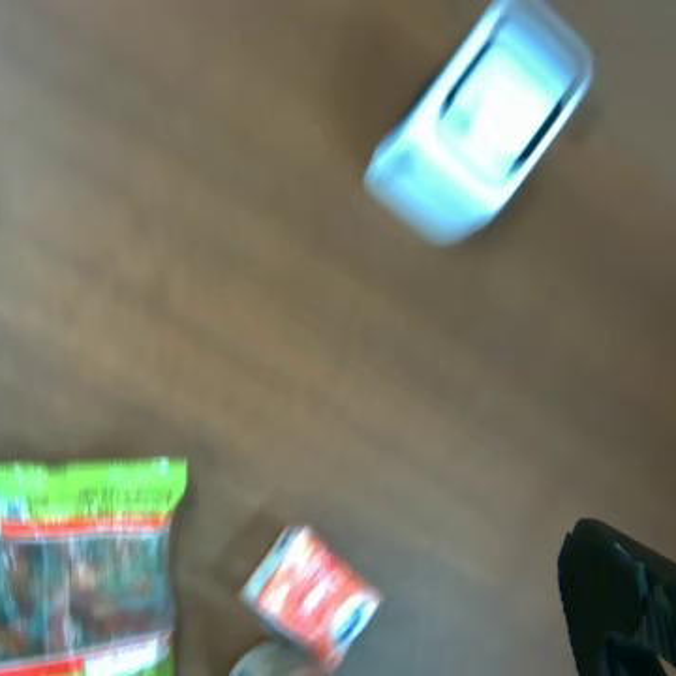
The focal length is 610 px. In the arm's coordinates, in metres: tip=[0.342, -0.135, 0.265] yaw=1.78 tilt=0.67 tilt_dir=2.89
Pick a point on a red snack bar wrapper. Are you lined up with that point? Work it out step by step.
Red snack bar wrapper: pixel (307, 592)
Spot straight below the gripper: (96, 456)
Error right in the image ≈ 0.124 m
Error up in the image ≈ -0.081 m
Image right, in the arm's axes = (cos(yaw), sin(yaw)) = (cos(1.78), sin(1.78)) = (-0.208, 0.978)
Image up, in the arm's axes = (-sin(yaw), cos(yaw)) = (-0.978, -0.208)
Move = error right × image right + error up × image up = 0.124 × (-0.208, 0.978) + (-0.081) × (-0.978, -0.208) = (0.053, 0.138) m
Target = tip + move = (0.342, -0.135) + (0.053, 0.138) = (0.395, 0.003) m
Length of the move = √(0.053² + 0.138²) = 0.148 m
Lined up (within 0.02 m)? 0.148 ≥ 0.02, so no
